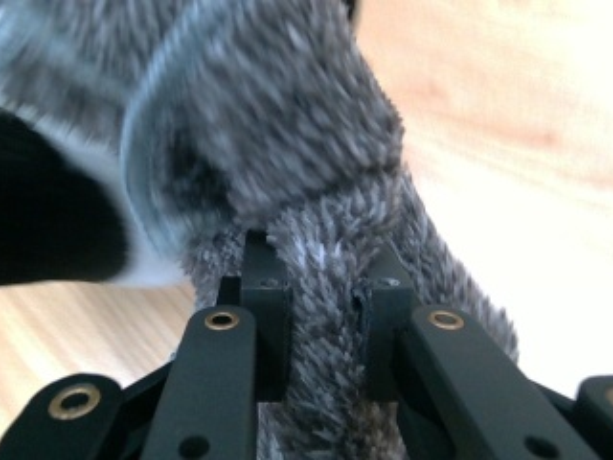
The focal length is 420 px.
the surface at 569,190 distance from lens = 15.5cm.
the sock at 330,317 distance from lens = 7.9cm.
the surface at 416,441 distance from lens = 6.5cm.
the surface at 424,175 distance from lens = 16.9cm.
the surface at 550,204 distance from lens = 15.4cm.
the surface at 230,77 distance from lens = 7.9cm.
